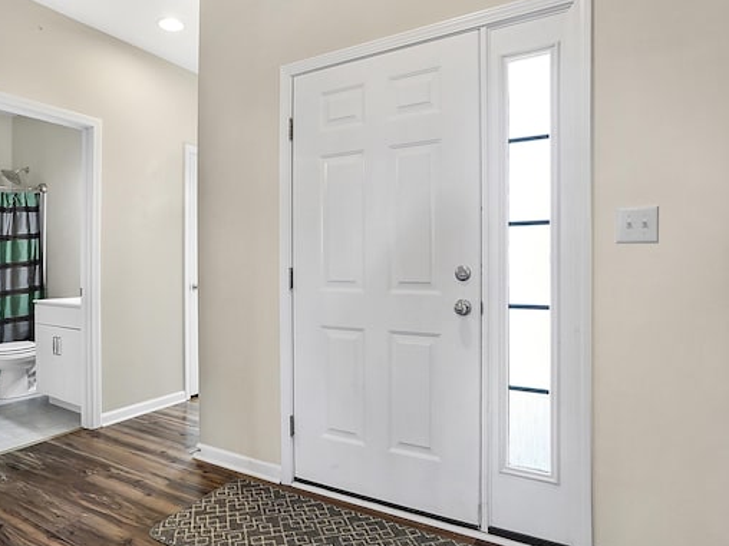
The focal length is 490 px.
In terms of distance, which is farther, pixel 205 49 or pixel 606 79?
pixel 205 49

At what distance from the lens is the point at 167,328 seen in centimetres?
366

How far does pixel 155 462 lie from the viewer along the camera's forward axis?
264cm

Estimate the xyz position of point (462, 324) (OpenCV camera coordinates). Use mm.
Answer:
(382, 202, 1987)

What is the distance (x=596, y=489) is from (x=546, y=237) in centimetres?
90

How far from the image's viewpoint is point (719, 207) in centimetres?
161

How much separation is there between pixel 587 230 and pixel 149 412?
3.12 metres

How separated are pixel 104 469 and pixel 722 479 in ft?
8.72

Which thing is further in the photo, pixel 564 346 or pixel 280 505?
pixel 280 505

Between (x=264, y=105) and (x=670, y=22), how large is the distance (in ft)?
5.55

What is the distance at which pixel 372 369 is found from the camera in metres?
2.18

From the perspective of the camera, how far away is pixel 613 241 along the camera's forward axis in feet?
5.74

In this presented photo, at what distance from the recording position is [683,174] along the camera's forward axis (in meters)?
1.65

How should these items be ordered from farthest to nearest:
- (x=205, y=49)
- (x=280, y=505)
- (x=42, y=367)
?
(x=42, y=367) → (x=205, y=49) → (x=280, y=505)

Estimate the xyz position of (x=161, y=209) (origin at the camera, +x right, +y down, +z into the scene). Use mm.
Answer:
(-1541, -479, 3616)

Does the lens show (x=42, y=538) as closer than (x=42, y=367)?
Yes

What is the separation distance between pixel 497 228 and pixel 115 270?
260cm

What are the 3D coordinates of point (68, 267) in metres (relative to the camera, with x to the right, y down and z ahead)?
(-2.59, -0.05, 4.12)

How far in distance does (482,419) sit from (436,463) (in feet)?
0.93

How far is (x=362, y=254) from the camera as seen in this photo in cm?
219

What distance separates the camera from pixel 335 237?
7.42 feet

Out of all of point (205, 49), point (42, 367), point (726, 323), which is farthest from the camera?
point (42, 367)

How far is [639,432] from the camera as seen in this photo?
173cm
